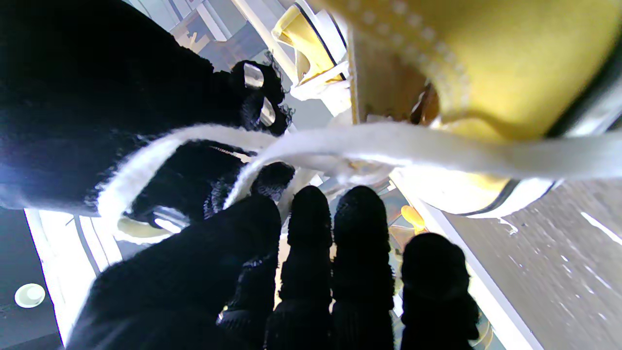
Tell me if the point at (412, 229) is farther away than the point at (330, 37).
=> Yes.
How far is the point at (330, 37) to the point at (205, 52)?
=> About 22.7 in.
State how much farther from the camera the point at (484, 298) is than the point at (327, 83).
=> About 3.9 in.
Distance between the point at (327, 83) and the point at (346, 60) please
=> About 1.5 in.
checking depth order, the point at (346, 60) or the point at (396, 240) nearer the camera?
=> The point at (346, 60).
The point at (396, 240) is how far from the point at (484, 298)?
=> About 6.1 in.
